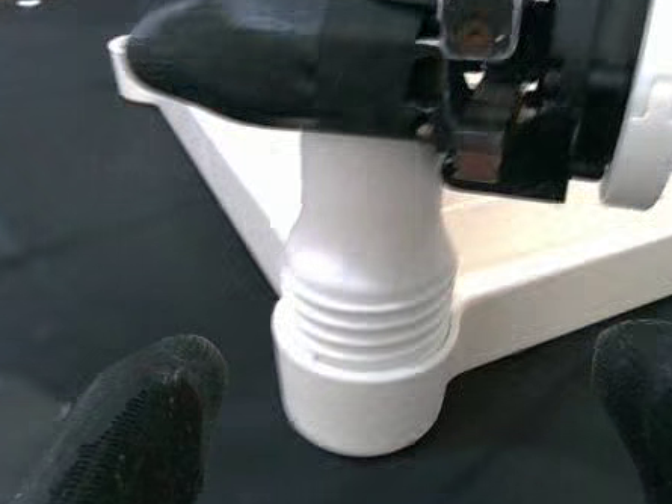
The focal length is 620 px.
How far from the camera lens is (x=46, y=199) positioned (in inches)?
12.52

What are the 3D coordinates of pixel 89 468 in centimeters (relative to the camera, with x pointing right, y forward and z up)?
(-2.6, 6.7, -2.3)

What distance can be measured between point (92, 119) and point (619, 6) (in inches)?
14.51

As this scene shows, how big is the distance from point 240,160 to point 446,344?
141mm

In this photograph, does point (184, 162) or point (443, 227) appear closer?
point (443, 227)

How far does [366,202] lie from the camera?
0.148 m

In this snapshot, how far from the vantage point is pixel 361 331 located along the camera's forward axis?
0.169 metres

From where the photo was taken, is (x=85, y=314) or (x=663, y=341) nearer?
(x=663, y=341)

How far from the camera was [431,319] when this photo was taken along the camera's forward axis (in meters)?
0.173

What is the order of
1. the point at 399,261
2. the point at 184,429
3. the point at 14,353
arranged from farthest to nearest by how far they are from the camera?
the point at 14,353 > the point at 399,261 > the point at 184,429

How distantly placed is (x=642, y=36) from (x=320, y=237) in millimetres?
87

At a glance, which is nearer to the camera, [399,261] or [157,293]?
[399,261]

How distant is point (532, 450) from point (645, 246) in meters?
0.090

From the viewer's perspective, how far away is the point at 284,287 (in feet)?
0.594

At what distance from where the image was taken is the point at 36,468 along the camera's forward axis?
0.219 feet

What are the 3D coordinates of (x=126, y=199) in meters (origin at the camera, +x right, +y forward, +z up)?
(-0.106, 0.321, 0.026)

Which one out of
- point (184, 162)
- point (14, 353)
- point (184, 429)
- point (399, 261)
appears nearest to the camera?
point (184, 429)

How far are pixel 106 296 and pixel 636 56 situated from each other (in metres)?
0.213

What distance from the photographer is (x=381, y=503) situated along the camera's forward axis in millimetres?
178

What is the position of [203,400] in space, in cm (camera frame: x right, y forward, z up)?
(-1.9, 9.1, -2.2)

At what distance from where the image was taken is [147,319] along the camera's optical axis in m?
0.242

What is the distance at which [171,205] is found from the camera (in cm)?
31.8

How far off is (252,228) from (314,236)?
110mm
